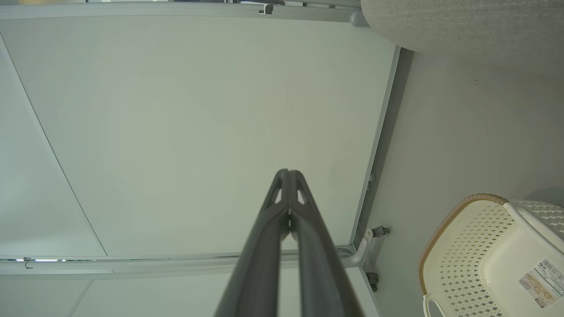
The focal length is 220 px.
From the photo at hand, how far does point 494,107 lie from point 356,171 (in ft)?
1.55

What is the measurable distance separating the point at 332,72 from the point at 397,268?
737mm

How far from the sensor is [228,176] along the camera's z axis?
82.4cm

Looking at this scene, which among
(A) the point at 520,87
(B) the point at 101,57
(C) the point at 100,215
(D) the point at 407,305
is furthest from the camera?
(C) the point at 100,215

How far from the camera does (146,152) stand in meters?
0.75

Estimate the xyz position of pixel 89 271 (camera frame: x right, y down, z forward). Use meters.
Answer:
(-0.841, 0.492, 0.904)

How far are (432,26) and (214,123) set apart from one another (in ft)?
2.09

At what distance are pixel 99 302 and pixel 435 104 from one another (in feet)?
4.35

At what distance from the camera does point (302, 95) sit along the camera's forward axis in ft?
2.30

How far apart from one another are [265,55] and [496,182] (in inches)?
25.50

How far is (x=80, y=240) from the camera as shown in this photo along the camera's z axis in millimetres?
900

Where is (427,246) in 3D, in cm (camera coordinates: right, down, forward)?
(30.1, 18.1, 44.1)

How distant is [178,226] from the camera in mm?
915

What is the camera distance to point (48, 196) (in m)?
0.79

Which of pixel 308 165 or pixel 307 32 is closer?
pixel 307 32

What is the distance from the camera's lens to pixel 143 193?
82.5 centimetres

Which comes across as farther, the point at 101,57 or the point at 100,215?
the point at 100,215

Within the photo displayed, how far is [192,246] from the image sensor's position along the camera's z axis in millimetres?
979

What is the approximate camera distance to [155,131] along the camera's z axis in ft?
2.35

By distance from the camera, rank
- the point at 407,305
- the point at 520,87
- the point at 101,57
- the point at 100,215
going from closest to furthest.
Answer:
the point at 520,87
the point at 101,57
the point at 407,305
the point at 100,215

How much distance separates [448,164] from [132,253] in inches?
50.25

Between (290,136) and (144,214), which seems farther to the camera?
(144,214)

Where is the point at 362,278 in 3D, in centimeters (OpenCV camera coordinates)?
(33.2, 48.9, 88.1)
